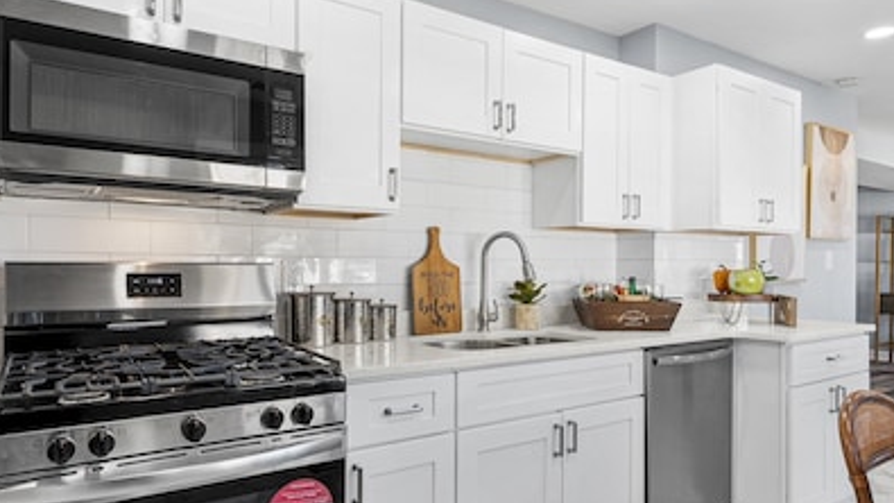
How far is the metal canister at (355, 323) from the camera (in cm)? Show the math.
Opposite edges: (352, 296), (352, 343)
Real size ≈ 18.3 cm
Size in the image = 343 - 296 = 47 px
Focal length ≈ 630 px
Depth = focal length × real size / size in the image = 630 × 18.3 / 47 = 245.3 cm
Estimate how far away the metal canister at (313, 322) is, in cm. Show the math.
Opposite edges: (313, 290), (313, 346)
Real size ≈ 20.9 cm
Size in the image = 346 - 290 = 56 px
Depth = focal length × real size / size in the image = 630 × 20.9 / 56 = 235.1 cm
